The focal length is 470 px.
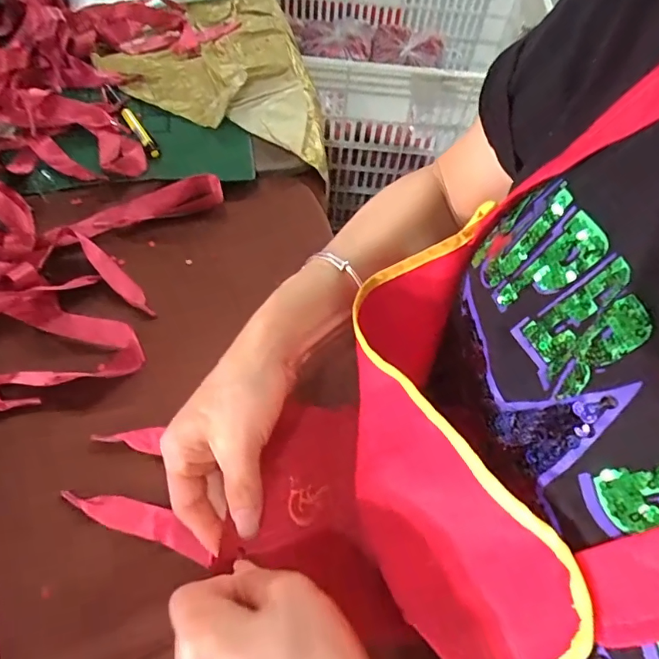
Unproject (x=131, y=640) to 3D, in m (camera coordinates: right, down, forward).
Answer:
(-0.116, 0.182, 0.274)

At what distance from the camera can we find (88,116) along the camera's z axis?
1.558 feet

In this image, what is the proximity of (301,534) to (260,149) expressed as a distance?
0.384 m

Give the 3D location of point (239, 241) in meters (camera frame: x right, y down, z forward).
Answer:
(-0.087, -0.086, 0.454)

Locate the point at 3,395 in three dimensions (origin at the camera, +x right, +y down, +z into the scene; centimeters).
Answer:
(-23.4, 4.7, 33.6)

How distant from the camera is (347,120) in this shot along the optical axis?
899 millimetres

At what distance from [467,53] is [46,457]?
1.341m

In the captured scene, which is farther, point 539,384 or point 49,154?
point 49,154

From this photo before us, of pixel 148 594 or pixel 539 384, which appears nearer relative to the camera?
pixel 539 384

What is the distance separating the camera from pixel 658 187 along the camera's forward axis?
0.149 meters

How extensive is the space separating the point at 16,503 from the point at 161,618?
123 mm

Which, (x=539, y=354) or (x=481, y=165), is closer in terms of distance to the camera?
(x=539, y=354)

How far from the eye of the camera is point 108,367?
14.00 inches

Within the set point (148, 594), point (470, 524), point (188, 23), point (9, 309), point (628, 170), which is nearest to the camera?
point (628, 170)

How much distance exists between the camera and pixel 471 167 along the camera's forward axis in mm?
300

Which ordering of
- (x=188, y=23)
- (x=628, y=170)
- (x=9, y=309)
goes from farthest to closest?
(x=188, y=23), (x=9, y=309), (x=628, y=170)

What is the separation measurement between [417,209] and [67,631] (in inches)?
13.32

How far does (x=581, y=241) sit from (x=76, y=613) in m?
0.335

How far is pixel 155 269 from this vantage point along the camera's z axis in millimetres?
413

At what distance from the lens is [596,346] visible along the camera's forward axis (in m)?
0.148

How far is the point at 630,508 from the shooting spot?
0.140 metres

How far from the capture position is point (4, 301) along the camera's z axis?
366mm

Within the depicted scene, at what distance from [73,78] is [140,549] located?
49.5 cm
